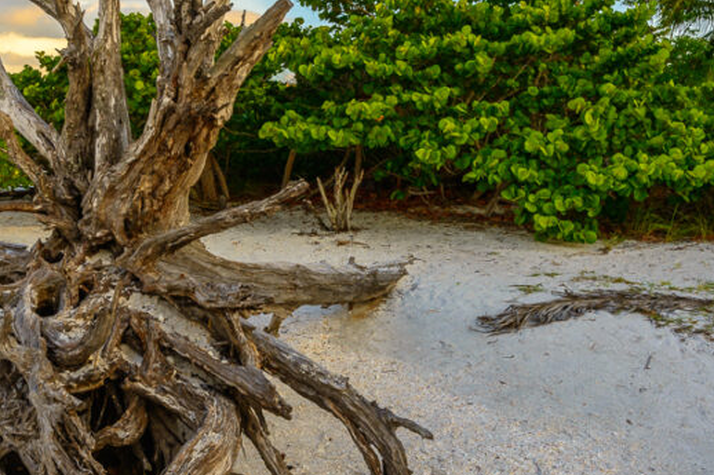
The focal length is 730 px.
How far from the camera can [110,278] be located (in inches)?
160

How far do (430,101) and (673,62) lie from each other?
493 inches

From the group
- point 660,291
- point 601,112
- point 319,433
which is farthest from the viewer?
point 601,112

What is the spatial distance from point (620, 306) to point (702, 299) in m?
0.77

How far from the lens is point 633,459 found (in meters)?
4.57

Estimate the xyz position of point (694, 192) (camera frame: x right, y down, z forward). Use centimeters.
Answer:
(457, -65, 1040)

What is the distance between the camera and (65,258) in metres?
4.23

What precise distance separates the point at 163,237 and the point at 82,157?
3.66 feet

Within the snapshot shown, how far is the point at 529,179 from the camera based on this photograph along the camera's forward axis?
989 cm

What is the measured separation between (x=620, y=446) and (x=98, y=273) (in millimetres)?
3321

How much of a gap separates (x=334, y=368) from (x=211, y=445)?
3288 millimetres

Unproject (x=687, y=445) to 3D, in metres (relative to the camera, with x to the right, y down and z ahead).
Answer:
(1.97, 1.24, 4.72)

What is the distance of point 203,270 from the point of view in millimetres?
4987

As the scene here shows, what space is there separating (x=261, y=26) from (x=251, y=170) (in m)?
11.5

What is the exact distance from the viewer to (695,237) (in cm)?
1000

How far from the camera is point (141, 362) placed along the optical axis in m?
3.65

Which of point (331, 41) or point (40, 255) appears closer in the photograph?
point (40, 255)

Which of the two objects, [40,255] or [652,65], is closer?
[40,255]

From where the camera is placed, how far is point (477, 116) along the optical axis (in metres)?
10.3

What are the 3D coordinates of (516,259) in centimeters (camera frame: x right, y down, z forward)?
(194, 25, 924)

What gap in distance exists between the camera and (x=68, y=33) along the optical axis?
184 inches

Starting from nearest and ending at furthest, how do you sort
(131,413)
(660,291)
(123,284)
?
(131,413), (123,284), (660,291)
